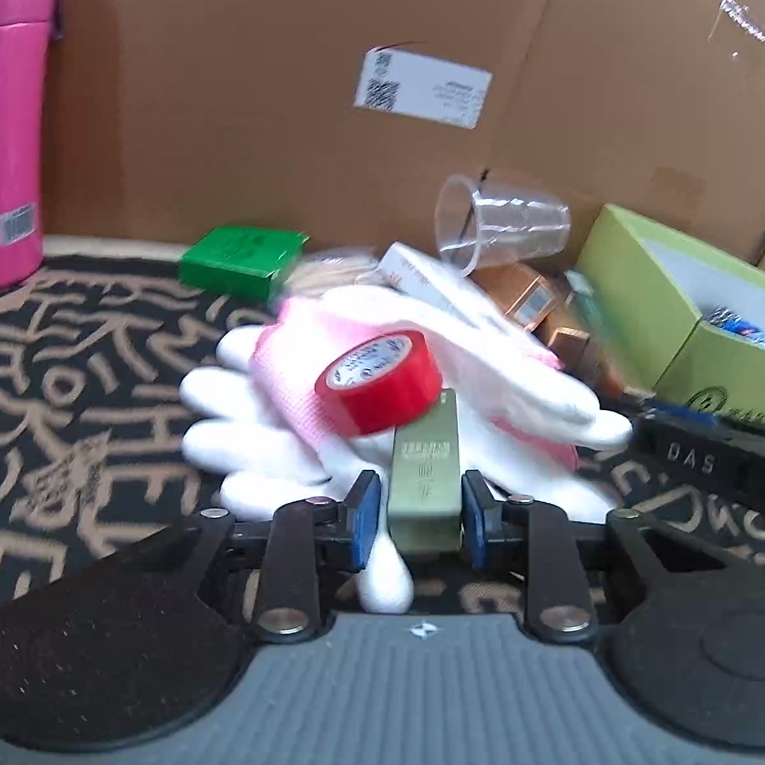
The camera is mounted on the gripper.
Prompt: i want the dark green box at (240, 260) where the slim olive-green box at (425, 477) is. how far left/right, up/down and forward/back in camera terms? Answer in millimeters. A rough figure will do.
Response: 98 millimeters to the right; 87 millimeters down; 108 millimeters back

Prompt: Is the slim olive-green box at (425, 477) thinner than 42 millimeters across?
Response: yes

